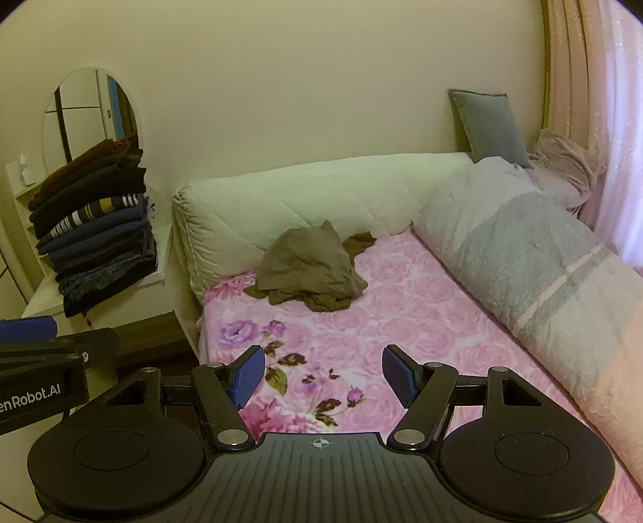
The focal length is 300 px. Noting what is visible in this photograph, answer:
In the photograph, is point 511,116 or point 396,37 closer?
point 396,37

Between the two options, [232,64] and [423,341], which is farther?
[232,64]

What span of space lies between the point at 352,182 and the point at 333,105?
352mm

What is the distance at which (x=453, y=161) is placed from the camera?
4.008 feet

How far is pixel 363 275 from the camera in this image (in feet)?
3.255

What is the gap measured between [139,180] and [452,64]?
148.4 cm

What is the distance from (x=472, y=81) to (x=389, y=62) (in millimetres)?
542

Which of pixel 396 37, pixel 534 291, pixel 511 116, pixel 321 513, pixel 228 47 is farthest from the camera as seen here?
pixel 511 116

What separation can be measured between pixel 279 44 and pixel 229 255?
2.758 ft

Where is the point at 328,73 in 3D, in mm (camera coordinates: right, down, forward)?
(23, -824, 1001)

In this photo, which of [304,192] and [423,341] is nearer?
[423,341]

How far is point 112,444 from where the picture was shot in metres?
0.045

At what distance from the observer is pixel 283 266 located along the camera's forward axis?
3.033 ft

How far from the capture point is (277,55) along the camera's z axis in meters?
0.899

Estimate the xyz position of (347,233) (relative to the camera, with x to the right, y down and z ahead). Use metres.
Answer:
(0.095, -0.169, 1.121)

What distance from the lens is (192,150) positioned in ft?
3.217

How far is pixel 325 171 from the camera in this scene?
3.522 ft

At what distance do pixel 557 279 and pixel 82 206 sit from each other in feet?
4.713

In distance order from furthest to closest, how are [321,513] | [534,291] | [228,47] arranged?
[228,47] > [534,291] > [321,513]

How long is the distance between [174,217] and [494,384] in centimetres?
122.2

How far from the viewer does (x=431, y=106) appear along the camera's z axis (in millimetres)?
1211

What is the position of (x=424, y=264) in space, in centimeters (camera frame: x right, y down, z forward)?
(36.5, -4.7, 103.1)

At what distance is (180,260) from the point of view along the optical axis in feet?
3.726
